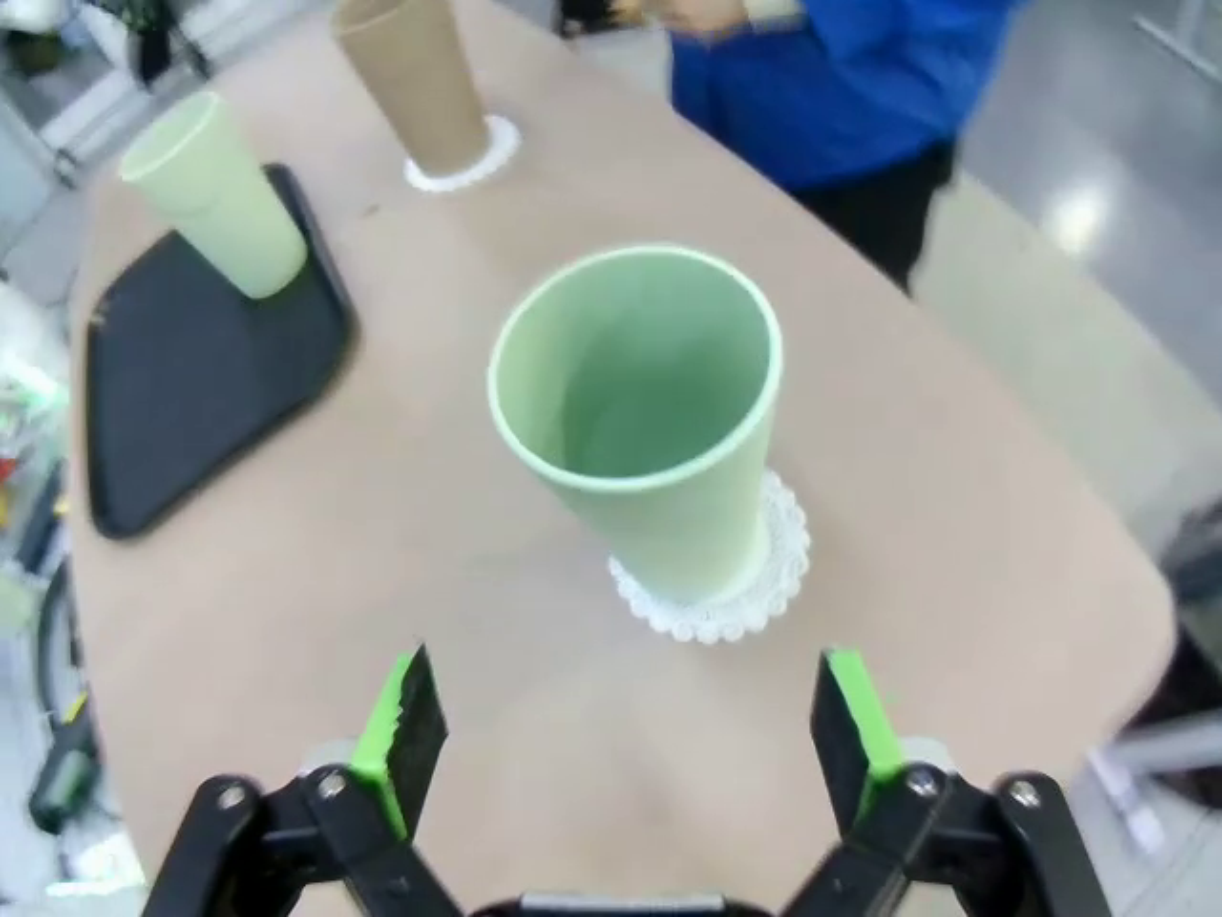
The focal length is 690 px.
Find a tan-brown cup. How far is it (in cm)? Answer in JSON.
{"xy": [401, 46], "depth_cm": 38.7}
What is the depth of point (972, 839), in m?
0.085
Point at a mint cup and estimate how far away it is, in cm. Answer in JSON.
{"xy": [634, 371], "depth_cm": 26.4}
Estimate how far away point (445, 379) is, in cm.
41.4
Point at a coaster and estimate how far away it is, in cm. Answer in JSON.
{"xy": [745, 612], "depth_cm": 31.8}
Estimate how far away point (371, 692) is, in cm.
33.9
